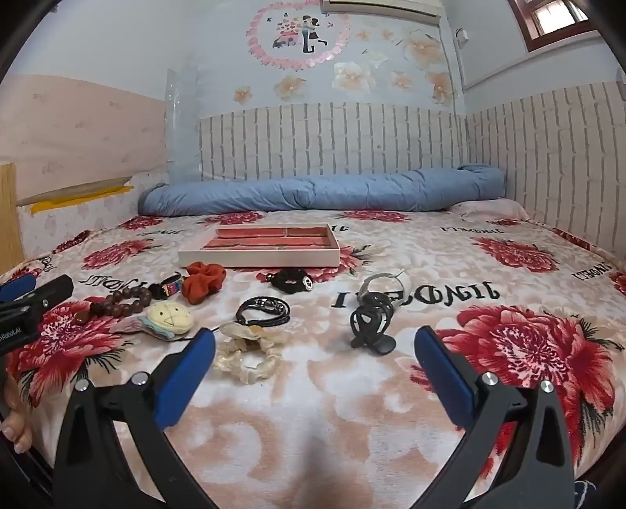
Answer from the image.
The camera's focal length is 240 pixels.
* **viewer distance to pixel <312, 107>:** 1.303 metres
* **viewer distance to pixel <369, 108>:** 1.279 metres
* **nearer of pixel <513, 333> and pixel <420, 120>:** Pixel <513, 333>
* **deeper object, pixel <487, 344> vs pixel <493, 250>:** Pixel <493, 250>
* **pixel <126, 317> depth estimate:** 0.270 metres
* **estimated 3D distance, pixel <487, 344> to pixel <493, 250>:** 0.440 metres
